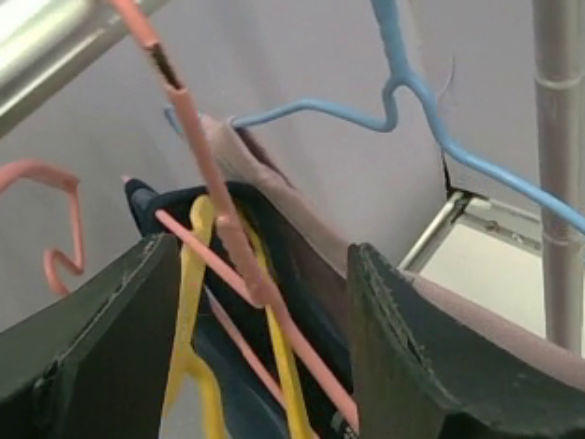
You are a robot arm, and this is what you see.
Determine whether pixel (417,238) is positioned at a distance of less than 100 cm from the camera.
Yes.
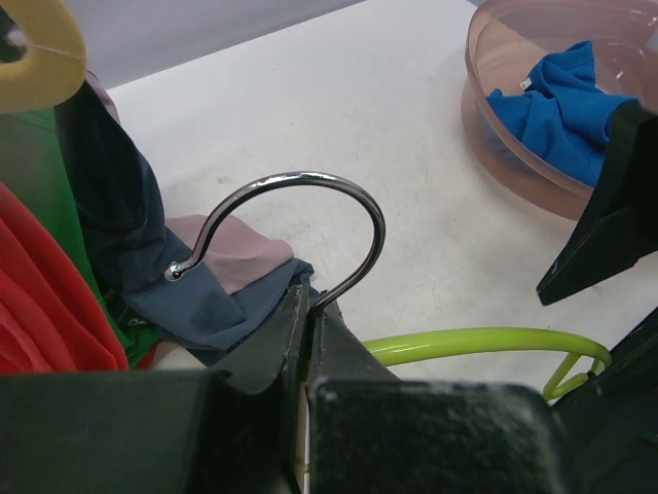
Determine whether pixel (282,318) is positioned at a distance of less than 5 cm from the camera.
No.
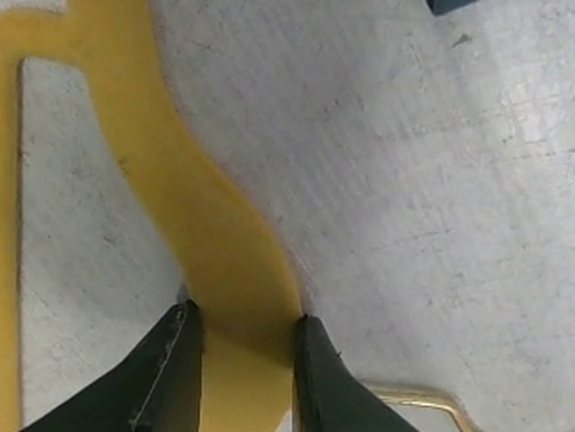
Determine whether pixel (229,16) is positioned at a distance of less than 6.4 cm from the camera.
No.
